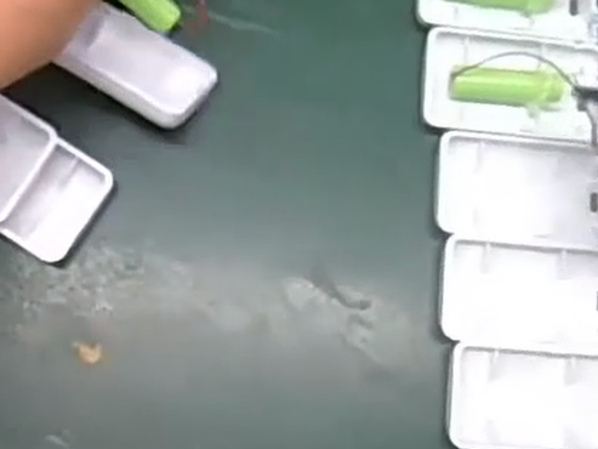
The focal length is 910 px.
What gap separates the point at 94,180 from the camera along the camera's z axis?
0.38 meters

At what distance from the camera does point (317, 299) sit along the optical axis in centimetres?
39.0

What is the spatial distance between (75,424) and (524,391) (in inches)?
7.49

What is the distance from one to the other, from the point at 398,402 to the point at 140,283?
121 millimetres

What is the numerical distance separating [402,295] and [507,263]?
1.88 inches

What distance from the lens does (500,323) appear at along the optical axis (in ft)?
1.28

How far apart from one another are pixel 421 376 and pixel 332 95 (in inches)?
5.06

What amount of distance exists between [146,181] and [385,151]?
10.4cm

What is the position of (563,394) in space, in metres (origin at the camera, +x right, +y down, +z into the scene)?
(0.115, 0.074, 0.393)

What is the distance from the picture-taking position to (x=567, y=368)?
1.301 feet

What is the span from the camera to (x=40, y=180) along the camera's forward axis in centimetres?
37.7

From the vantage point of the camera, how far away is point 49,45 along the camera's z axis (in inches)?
12.50

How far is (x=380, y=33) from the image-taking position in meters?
0.41

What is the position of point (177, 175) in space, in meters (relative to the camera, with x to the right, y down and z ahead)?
(-0.052, -0.021, 0.395)

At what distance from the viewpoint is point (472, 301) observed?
1.273 ft

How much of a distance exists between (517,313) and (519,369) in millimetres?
24

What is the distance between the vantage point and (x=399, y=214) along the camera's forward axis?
0.40 m

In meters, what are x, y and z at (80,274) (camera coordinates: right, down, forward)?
(-0.092, 0.021, 0.382)
